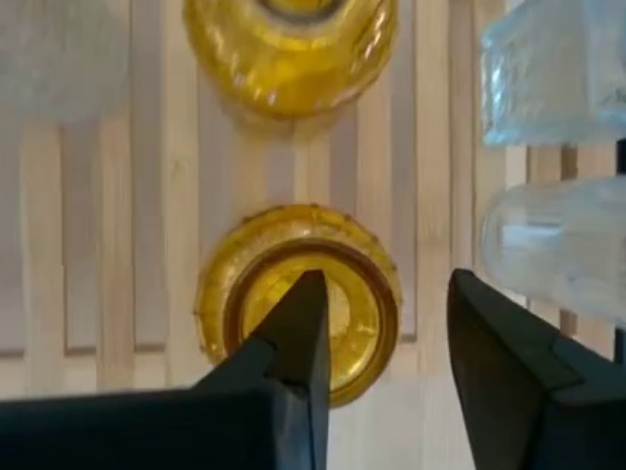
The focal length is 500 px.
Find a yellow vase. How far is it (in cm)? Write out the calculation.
Position in the image: (290, 8)
Edge pixels: (188, 34), (394, 34)
Span in the image = 394 - 188 = 206 px
Physical span ~ 5.8 cm
Distance from the camera = focal length * physical span / span in the image = 500 * 5.8 / 206 = 14.1 cm
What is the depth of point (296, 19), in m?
0.13
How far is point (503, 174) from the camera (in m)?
0.23
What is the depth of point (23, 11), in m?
0.12
